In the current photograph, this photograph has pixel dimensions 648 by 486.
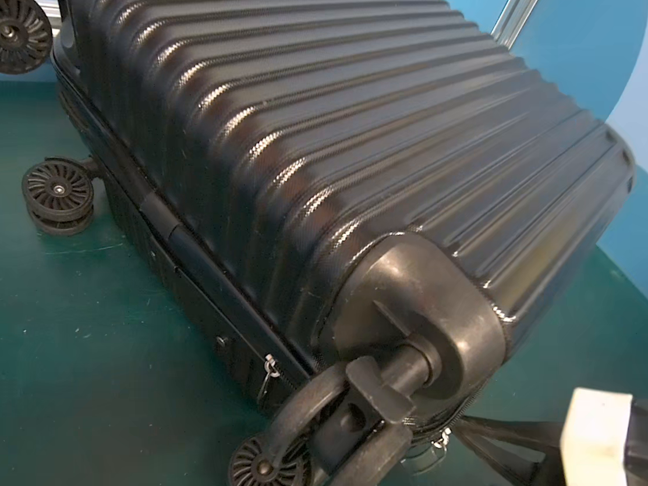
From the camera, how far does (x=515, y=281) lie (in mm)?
172

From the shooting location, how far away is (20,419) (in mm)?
276

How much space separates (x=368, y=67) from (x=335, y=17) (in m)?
0.051

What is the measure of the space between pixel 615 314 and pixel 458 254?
0.478 meters

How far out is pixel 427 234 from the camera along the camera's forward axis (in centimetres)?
17.0

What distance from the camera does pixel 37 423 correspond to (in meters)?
0.276

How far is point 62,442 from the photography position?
0.274m

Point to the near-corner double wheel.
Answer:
(272, 476)

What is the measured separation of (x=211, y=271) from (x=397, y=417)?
129mm

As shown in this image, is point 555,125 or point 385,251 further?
point 555,125

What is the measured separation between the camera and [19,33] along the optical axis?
245mm

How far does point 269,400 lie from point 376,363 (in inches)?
4.98

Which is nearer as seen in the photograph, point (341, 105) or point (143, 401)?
point (341, 105)

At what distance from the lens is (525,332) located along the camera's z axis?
179 millimetres

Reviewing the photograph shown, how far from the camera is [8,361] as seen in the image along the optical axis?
294mm

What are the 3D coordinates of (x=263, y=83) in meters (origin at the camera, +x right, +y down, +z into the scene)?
(-0.029, -0.075, 0.200)

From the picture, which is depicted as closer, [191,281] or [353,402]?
[353,402]

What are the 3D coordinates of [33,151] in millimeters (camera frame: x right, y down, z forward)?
(-280, -83, 401)
